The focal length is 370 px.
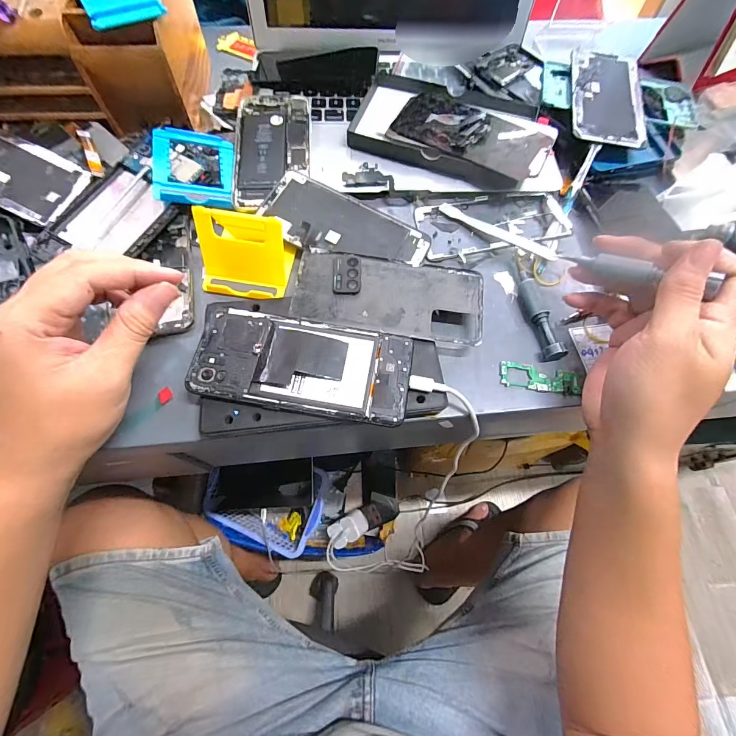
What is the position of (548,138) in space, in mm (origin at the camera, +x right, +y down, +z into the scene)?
(175, -223, 358)

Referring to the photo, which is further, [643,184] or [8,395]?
[643,184]

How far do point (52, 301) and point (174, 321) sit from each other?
106 mm

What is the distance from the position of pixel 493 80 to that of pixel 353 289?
12.64 inches

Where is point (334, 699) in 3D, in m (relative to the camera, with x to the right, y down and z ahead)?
(-0.035, 0.351, 0.389)

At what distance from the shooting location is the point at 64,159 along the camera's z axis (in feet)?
1.111

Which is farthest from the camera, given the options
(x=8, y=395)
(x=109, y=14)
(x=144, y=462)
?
(x=144, y=462)

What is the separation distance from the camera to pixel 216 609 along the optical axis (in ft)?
1.395

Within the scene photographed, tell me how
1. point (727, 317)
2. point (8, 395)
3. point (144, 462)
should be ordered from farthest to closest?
point (144, 462)
point (727, 317)
point (8, 395)

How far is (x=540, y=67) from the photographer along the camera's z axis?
0.425 m

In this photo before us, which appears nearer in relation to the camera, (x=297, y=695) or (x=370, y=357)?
(x=370, y=357)

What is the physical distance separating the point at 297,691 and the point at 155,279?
0.443 meters

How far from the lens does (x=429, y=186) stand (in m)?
0.369

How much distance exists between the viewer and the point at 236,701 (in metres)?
0.378

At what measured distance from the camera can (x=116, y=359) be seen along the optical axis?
22.2 centimetres

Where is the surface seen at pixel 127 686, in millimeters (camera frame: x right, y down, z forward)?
(-237, 314, 362)

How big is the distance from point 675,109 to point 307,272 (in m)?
0.450

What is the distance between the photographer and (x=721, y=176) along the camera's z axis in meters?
0.371

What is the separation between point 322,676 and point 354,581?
477mm

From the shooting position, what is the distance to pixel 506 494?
38.56 inches

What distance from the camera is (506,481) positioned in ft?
3.259

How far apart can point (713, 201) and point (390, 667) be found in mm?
605

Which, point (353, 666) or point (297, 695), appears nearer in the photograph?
point (297, 695)
